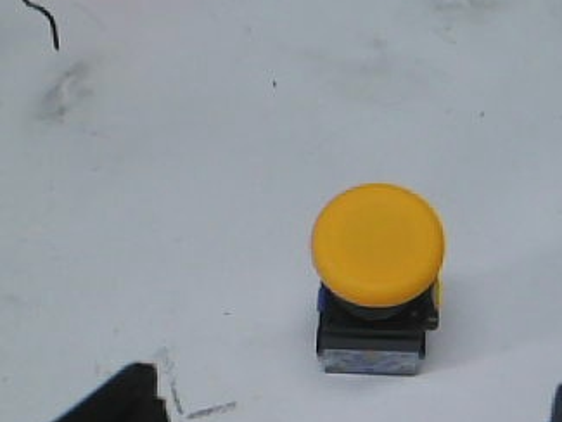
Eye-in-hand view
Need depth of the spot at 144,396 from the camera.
approximately 0.106 m
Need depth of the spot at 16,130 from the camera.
approximately 0.352 m
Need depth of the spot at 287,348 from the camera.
approximately 0.296 m
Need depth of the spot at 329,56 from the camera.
approximately 0.362 m
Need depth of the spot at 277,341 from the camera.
approximately 0.298 m
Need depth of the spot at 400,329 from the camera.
approximately 0.256 m
